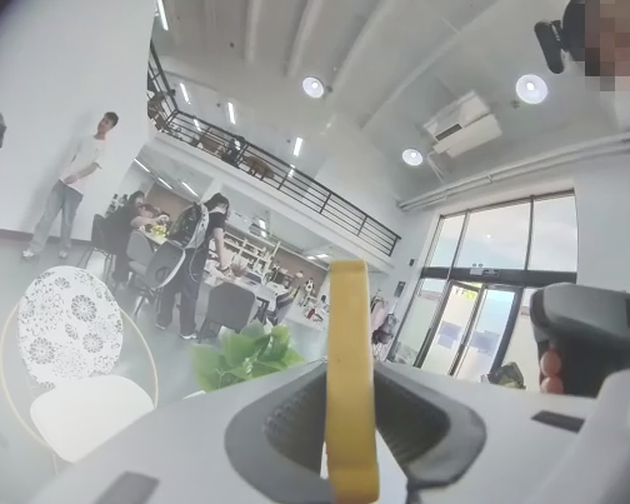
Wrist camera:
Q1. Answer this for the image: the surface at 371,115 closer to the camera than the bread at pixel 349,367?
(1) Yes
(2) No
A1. (2) No

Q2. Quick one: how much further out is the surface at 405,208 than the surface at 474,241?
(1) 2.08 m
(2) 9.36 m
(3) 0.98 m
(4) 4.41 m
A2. (1) 2.08 m

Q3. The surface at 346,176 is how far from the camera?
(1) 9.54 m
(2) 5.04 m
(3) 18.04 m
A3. (2) 5.04 m

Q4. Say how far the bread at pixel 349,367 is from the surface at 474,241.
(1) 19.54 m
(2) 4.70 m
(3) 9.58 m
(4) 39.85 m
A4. (2) 4.70 m

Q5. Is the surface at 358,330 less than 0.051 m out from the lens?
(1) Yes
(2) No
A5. (2) No

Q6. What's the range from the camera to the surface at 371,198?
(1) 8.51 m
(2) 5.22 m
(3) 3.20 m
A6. (2) 5.22 m

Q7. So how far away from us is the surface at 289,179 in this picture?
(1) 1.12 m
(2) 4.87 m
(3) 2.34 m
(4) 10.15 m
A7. (2) 4.87 m

